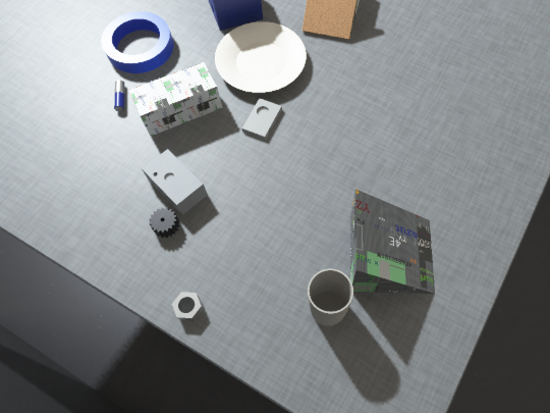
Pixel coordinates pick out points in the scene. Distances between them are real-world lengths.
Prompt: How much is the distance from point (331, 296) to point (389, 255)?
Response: Roughly 9.4 centimeters.

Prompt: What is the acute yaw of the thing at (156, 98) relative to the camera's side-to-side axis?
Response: Roughly 25 deg.

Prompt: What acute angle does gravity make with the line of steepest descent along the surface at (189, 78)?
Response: Roughly 90 deg.

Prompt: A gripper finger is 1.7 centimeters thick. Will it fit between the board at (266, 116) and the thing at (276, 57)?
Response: No.

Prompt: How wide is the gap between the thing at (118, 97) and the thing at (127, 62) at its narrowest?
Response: Roughly 2.4 centimeters.

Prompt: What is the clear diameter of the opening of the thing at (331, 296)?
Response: Roughly 4.8 centimeters.

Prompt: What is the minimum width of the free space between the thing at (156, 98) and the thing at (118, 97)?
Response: Roughly 2.1 centimeters.

